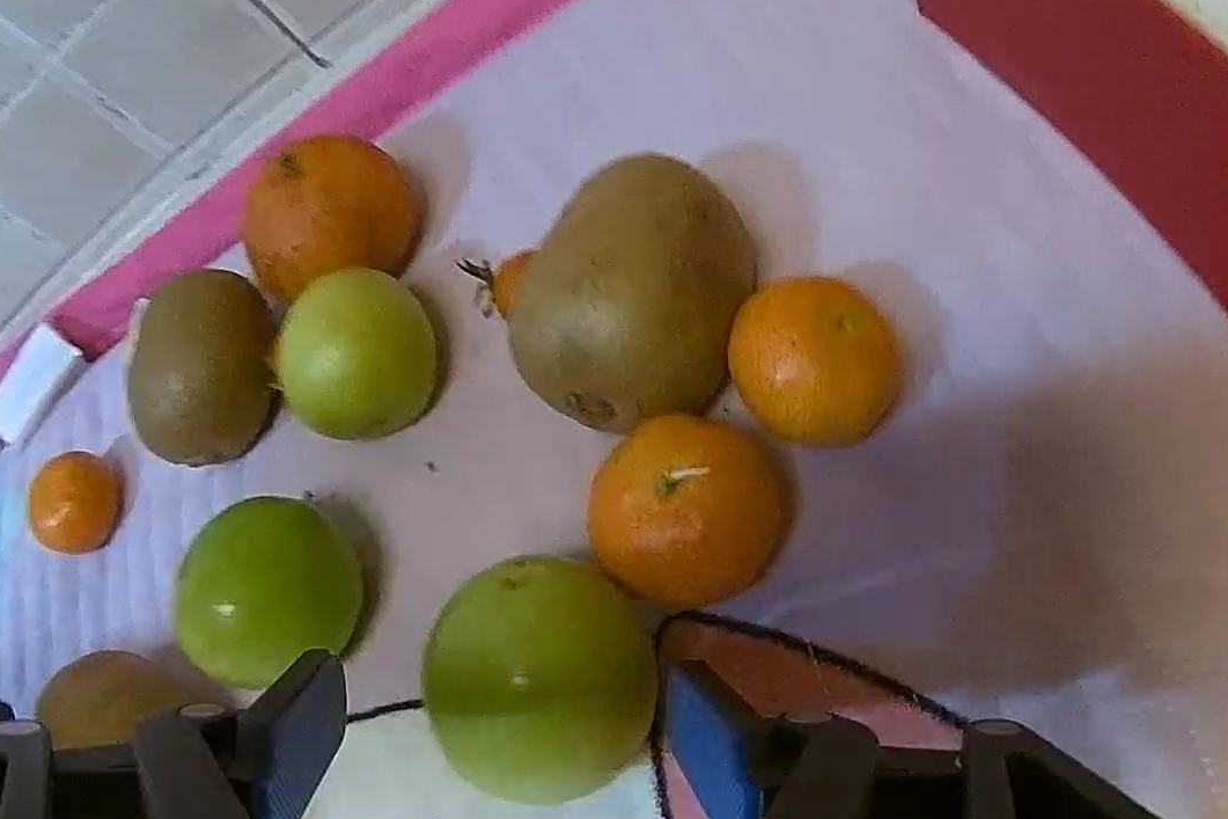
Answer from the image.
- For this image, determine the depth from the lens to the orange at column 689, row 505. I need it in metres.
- The camera is 0.172 m from the orange at column 689, row 505.
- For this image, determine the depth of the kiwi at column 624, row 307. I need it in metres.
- The camera is 0.182 m from the kiwi at column 624, row 307.
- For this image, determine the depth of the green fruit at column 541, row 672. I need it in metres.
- The camera is 0.162 m from the green fruit at column 541, row 672.
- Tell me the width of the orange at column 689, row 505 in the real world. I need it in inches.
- Roughly 1.6 in.
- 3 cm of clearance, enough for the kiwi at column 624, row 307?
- no
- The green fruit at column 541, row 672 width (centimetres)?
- 4.6 cm or so.
